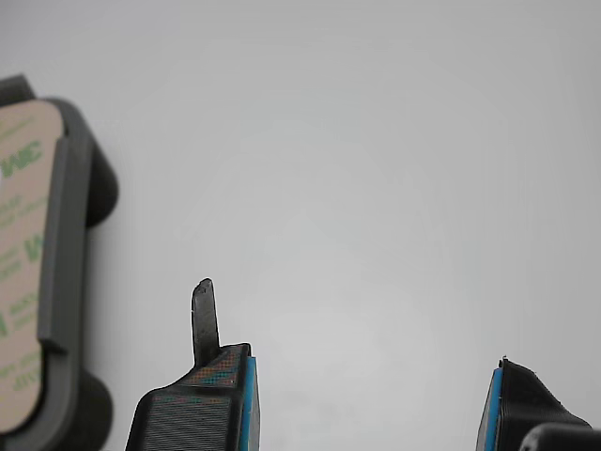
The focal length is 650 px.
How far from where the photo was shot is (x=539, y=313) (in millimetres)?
235

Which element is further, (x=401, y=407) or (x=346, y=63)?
(x=346, y=63)

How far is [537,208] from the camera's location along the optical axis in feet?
0.835

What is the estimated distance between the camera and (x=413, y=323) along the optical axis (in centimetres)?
23.7

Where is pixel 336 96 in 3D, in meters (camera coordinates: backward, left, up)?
(-0.282, -0.012, 0.064)

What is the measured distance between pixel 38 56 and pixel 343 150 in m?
0.177

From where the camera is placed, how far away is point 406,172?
26.4 cm

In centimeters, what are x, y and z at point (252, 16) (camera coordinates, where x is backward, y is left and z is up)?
(-30.6, 2.9, 11.2)

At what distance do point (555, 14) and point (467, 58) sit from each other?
6.6 cm

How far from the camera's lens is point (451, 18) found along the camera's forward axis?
300 mm

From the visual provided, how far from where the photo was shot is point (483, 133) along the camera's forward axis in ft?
0.887

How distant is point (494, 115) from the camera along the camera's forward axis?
0.274m

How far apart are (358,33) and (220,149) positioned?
0.295ft

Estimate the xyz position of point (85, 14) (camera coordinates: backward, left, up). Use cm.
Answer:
(-31.7, 12.4, 12.5)

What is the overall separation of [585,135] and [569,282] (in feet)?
0.243

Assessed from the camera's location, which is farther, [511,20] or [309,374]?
[511,20]

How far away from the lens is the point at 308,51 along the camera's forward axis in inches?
11.58

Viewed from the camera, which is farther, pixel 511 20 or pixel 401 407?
pixel 511 20

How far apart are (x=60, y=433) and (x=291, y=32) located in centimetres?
21.2

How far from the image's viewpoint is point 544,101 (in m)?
0.277

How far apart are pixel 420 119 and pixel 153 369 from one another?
0.153m
